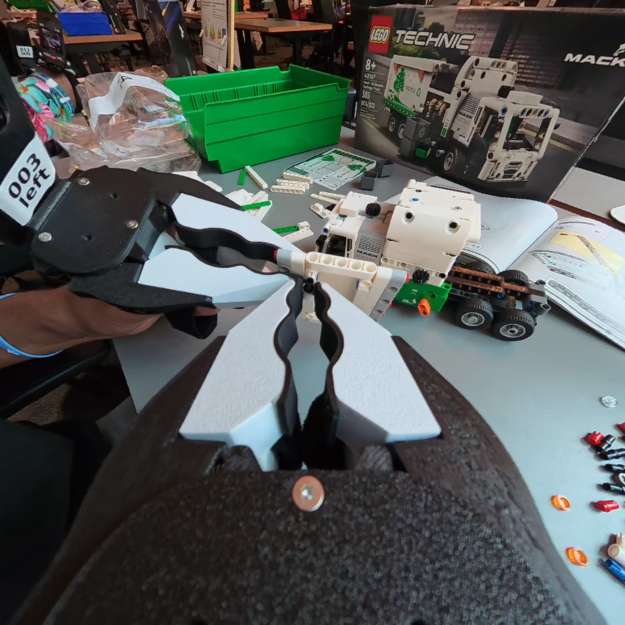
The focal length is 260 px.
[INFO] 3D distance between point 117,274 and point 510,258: 365 mm
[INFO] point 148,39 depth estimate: 2131 mm
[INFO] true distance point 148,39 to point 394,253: 3211 mm
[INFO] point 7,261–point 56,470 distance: 914 mm
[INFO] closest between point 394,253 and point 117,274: Point 117,274
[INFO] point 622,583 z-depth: 141 mm
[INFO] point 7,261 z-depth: 763 mm
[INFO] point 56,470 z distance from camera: 215 mm
